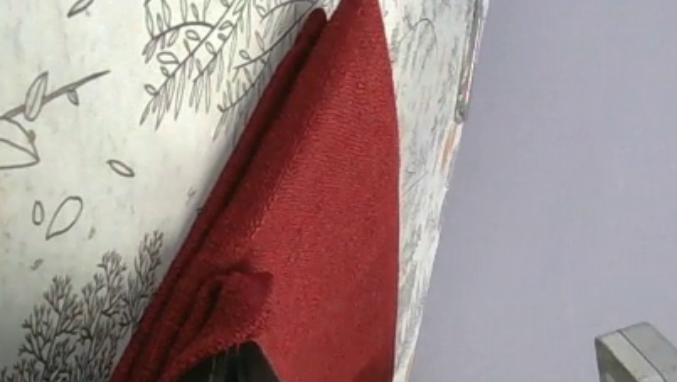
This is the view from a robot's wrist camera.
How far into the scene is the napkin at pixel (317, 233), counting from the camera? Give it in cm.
18.3
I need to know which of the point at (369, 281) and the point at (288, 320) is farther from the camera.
point at (369, 281)
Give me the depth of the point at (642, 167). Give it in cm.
75.1
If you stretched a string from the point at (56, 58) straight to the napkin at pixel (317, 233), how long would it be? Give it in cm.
10.3
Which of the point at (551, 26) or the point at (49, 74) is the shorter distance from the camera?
point at (49, 74)
